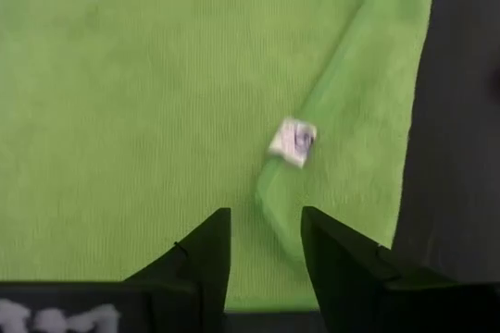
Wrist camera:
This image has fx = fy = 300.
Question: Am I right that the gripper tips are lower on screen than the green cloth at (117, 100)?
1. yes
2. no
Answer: 1

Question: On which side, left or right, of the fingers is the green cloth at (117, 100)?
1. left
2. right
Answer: 1

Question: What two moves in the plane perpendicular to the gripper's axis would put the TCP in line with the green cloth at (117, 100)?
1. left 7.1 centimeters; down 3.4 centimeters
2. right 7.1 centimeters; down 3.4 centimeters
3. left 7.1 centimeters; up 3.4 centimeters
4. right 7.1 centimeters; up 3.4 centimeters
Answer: 3

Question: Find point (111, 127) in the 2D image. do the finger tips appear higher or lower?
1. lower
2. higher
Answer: 1

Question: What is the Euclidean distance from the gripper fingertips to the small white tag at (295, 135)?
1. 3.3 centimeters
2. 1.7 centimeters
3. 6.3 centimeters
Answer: 3

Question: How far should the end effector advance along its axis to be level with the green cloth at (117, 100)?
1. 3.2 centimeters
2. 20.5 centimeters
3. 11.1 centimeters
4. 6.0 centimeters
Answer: 4

